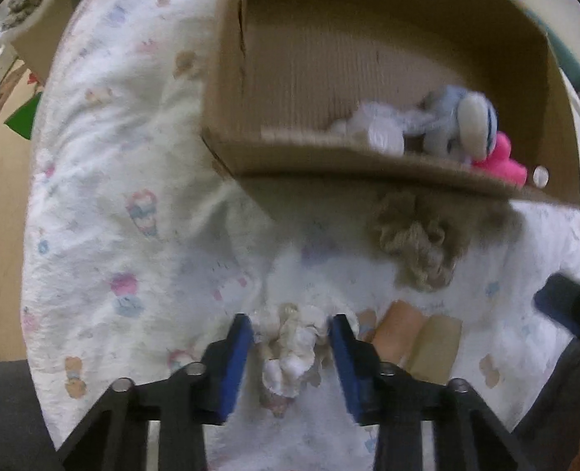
Prompt: What's nearer the camera in this picture, the spot at pixel 294,284 or the spot at pixel 372,355?
Response: The spot at pixel 372,355.

Prompt: Need the farther of the spot at pixel 157,262 and the spot at pixel 355,68 from the camera.
Response: The spot at pixel 355,68.

Prompt: Say the depth of the spot at pixel 304,239.
Response: Approx. 14.3 centimeters.

Prompt: Is the camera more than 8 centimeters away from the spot at pixel 243,239? Return a boolean.
Response: True

Prompt: How far away from the viewer does the spot at pixel 390,334 sit?
Response: Approx. 13.5 centimeters.

